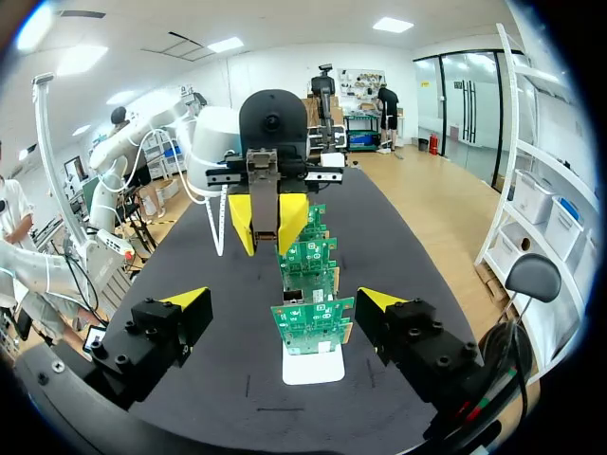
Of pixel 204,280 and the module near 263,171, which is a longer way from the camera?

Pixel 204,280

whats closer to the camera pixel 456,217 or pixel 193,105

Pixel 456,217

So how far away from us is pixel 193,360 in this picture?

22.2 centimetres

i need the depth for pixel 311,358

21.6 centimetres

